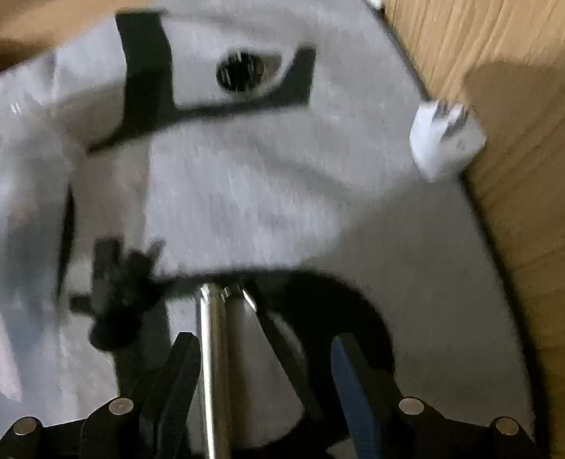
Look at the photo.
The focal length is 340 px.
Q1. In this picture, how far from the camera is point (521,383)?
A1. 13 centimeters.

Q2. Depth ordering question: point (233,143) in front of point (426,315) relative to the camera? Answer yes or no.
A2. no

Q3. Compute the norm of the vector from point (233,143) to point (316,301).
A3. I get 11 centimeters.

